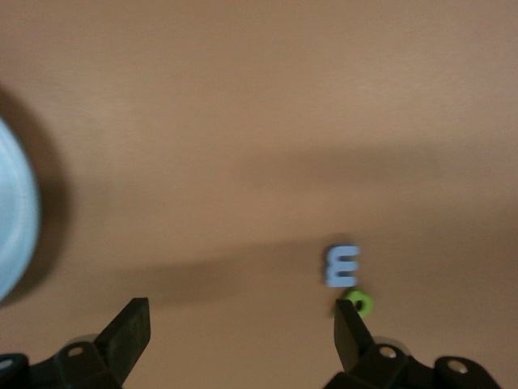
Q1. What's the left-right, up-down, front-back correction to get the jaws on the blue plate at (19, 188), in centimetres?
A1. left by 17 cm, up by 6 cm, forward by 7 cm

